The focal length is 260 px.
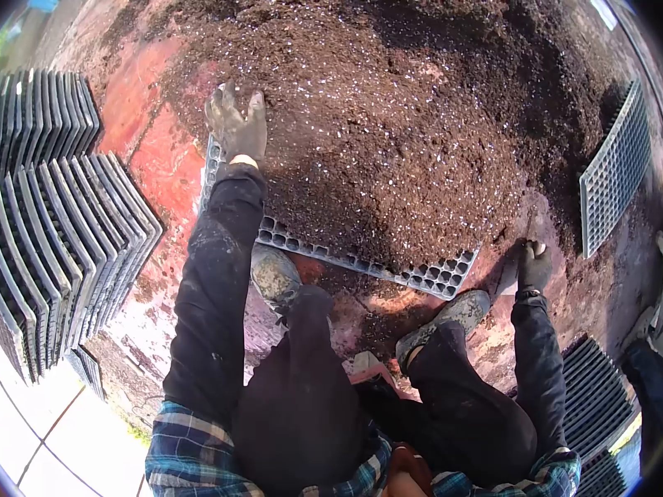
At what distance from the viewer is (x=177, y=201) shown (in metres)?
0.48

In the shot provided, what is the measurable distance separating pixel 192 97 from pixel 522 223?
0.72 m

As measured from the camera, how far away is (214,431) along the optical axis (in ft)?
0.49

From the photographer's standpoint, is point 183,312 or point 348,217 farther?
point 348,217

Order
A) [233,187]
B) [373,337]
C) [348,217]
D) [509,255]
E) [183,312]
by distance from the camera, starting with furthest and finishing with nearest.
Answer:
[373,337] → [509,255] → [348,217] → [233,187] → [183,312]

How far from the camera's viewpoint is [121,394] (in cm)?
91.8

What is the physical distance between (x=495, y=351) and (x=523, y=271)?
290 mm

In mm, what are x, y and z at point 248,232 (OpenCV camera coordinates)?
(-106, -21, 314)

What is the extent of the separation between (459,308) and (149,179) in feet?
2.44

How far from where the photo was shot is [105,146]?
0.46 metres

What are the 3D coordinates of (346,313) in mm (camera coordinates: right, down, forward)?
(32, 139, 537)

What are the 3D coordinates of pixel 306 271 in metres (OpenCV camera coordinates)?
(-0.051, 0.045, 0.510)

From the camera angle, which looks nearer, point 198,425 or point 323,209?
point 198,425

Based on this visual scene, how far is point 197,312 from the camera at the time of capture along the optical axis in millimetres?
229

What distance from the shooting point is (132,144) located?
443 millimetres

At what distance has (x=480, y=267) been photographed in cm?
46.7

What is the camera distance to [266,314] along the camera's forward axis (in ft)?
1.88

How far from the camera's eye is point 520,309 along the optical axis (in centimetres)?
35.4

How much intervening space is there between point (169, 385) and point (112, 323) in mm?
894

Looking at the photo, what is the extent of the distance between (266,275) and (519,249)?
532 mm

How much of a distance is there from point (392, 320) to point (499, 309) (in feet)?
0.88

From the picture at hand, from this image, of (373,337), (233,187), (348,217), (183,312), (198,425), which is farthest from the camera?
(373,337)
